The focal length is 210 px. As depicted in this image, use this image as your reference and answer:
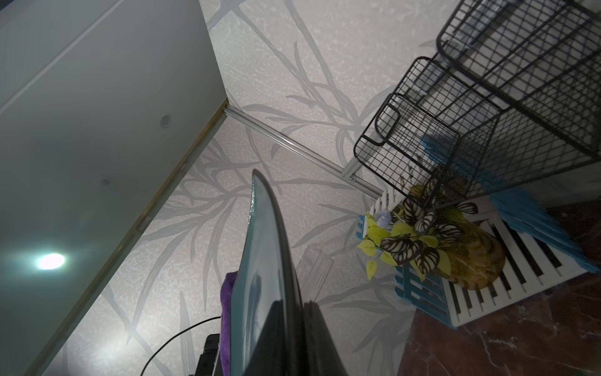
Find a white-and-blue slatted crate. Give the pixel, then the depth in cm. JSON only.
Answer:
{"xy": [520, 260], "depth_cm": 44.5}

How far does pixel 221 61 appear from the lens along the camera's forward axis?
672 mm

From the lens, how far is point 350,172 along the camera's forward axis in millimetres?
770

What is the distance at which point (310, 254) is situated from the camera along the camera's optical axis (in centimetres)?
77.7

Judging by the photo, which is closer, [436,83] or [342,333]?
[436,83]

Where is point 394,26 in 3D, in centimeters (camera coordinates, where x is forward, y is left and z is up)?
(37.1, -17.8, 26.7)

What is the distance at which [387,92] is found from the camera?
1.562ft

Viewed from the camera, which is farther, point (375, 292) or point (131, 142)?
point (131, 142)

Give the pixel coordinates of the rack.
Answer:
[487,97]

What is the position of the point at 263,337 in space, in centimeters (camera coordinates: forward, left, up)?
(7.0, 1.0, -4.6)

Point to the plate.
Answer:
(263, 260)

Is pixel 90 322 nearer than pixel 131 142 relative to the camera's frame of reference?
Yes

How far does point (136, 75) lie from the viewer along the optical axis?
153.9cm

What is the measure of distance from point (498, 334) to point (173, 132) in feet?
8.18

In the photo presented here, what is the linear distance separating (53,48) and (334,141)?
1548mm

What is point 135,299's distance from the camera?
27.37 inches

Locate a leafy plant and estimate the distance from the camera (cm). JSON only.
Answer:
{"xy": [419, 240], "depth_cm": 42.0}

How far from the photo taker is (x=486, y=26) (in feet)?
0.93

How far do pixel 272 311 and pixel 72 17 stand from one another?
179.0cm

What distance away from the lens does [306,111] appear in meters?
0.67

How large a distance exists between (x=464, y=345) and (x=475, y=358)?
35mm
